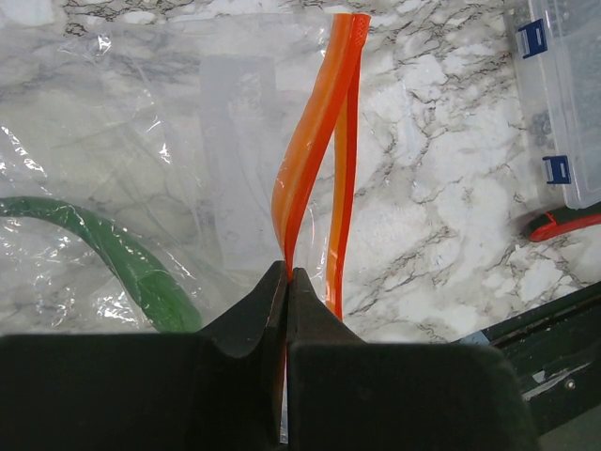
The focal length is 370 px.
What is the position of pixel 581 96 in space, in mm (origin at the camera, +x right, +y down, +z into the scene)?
(248, -119, 324)

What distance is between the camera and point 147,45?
26.3 cm

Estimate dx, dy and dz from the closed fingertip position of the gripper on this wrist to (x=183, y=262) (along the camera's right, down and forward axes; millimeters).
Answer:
(-87, 7, 139)

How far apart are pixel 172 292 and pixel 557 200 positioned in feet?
1.200

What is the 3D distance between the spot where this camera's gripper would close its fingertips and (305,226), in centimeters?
16.5

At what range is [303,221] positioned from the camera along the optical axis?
31.2 cm

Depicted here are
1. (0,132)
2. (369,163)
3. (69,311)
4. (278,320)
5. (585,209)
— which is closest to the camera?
(278,320)

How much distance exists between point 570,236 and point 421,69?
24.7 centimetres

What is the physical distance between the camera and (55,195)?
0.259 m

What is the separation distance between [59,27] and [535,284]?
479 millimetres

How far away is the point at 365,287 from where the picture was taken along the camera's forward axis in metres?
0.334

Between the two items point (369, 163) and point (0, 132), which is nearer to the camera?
point (0, 132)

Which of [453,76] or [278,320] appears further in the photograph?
[453,76]

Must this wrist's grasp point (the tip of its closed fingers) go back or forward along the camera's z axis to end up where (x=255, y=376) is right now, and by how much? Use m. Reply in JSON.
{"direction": "back", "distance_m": 0.091}

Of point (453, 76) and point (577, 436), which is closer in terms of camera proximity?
point (453, 76)

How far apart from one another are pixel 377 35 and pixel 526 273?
0.282m

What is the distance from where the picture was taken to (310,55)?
0.970ft

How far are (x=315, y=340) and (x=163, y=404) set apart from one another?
1.82 inches

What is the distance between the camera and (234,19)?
0.277m

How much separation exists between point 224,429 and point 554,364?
1.569 ft

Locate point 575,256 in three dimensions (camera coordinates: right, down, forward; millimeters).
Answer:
(299, 29, 399)

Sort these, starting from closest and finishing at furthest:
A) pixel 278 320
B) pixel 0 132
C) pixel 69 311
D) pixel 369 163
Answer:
pixel 278 320, pixel 0 132, pixel 69 311, pixel 369 163

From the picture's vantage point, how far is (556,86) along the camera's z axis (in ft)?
1.040

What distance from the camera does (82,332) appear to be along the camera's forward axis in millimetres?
278

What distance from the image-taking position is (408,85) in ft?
1.056

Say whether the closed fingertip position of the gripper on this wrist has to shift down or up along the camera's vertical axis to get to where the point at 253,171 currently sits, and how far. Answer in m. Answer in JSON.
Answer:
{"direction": "up", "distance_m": 0.066}

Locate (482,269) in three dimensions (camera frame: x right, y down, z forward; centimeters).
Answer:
(18.0, 3.9, 36.7)
